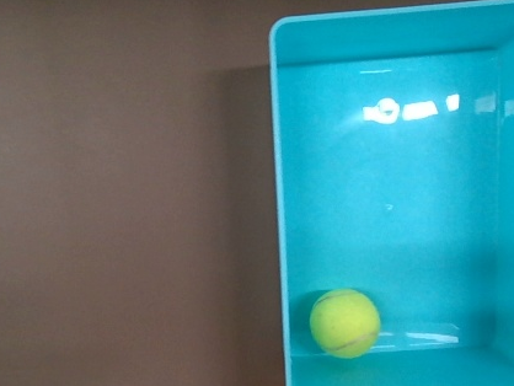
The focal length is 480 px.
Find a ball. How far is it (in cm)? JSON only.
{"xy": [343, 319], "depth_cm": 44.1}
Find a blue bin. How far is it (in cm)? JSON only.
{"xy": [430, 122], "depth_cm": 46.8}
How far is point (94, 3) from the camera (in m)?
0.465
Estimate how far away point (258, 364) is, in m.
0.508
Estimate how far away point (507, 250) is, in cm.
46.7
